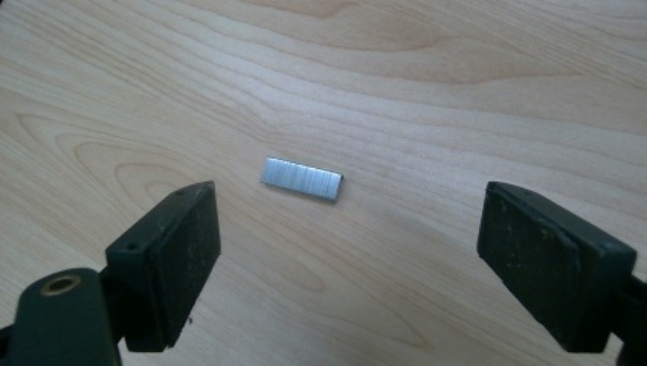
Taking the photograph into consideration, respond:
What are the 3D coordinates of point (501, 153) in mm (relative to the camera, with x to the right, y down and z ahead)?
(78, -13, 144)

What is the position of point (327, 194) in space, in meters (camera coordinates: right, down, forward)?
(0.002, 0.005, 0.147)

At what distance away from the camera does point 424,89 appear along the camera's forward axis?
0.154 meters

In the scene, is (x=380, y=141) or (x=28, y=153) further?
(x=28, y=153)

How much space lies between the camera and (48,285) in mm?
61

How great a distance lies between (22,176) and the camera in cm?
18.4

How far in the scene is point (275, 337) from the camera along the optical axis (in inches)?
5.79

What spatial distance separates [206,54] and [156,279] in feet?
0.477

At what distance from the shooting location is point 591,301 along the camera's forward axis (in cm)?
6.3

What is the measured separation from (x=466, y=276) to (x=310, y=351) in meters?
0.074

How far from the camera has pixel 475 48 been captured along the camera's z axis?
0.504 ft

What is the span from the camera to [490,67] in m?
0.151

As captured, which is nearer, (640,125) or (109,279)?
(109,279)

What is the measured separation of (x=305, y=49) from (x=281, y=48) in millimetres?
13

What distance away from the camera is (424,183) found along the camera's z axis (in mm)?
147

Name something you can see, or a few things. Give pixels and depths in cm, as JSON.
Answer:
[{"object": "strip", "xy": [301, 179], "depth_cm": 14.9}]
